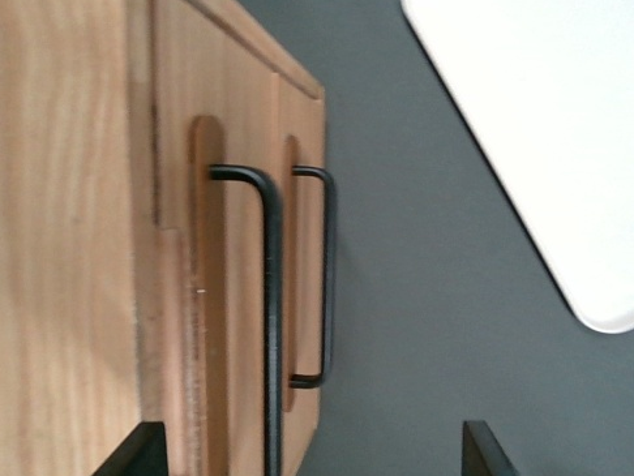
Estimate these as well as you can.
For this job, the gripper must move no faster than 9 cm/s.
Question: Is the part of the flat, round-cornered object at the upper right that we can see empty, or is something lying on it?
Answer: The part in view is empty.

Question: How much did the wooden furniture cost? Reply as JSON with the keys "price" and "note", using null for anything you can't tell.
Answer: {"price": null, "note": "The photo can't show what the wooden furniture cost."}

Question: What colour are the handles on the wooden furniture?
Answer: The handles are black.

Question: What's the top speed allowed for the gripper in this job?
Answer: The gripper's top allowed speed is 9 cm/s.

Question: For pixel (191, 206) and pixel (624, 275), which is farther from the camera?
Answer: My answer is pixel (624, 275).

